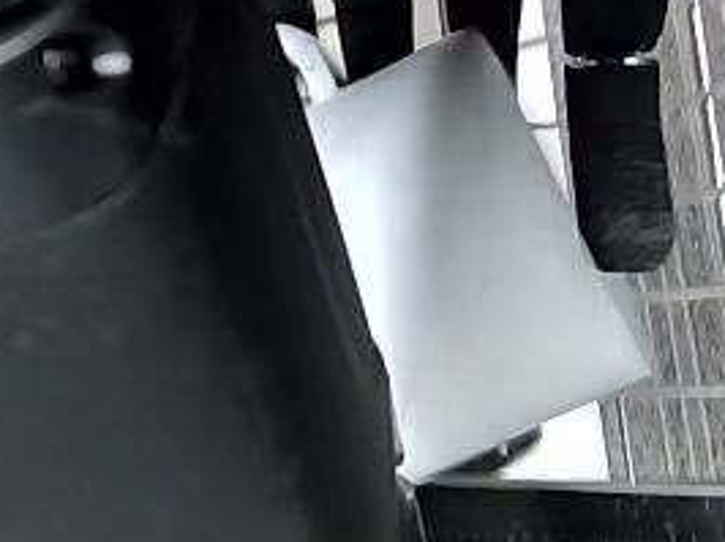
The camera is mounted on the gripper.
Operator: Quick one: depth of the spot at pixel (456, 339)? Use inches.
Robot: 5.3
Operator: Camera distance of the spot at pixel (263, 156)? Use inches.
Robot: 2.4
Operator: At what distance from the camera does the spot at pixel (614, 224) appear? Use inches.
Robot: 5.3
